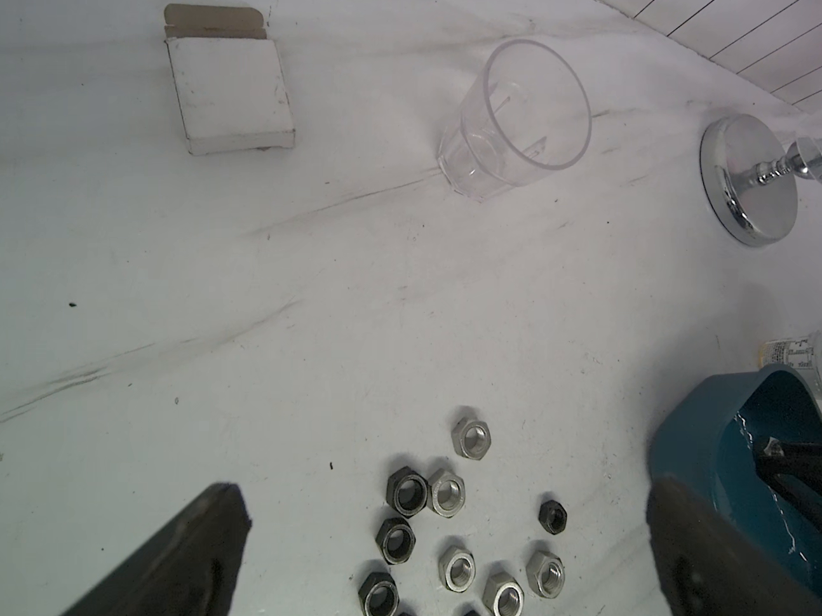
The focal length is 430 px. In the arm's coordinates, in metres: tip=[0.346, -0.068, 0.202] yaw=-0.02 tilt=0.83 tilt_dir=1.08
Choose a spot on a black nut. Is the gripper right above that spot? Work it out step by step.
Black nut: pixel (554, 516)
Spot straight below the gripper: (291, 418)
Offset right in the image ≈ 0.195 m
Offset up in the image ≈ -0.073 m
Image right, in the arm's axes = (cos(yaw), sin(yaw)) = (cos(-0.02), sin(-0.02)) = (1.000, -0.020)
Image up, in the arm's axes = (-sin(yaw), cos(yaw)) = (0.020, 1.000)
Move = offset right × image right + offset up × image up = 0.195 × (1.000, -0.020) + (-0.073) × (0.020, 1.000) = (0.194, -0.077) m
Target = tip + move = (0.346, -0.068) + (0.194, -0.077) = (0.540, -0.145) m
Length of the move = √(0.194² + (-0.077)²) = 0.209 m
Lined up (within 0.02 m)? 0.209 ≥ 0.02, so no
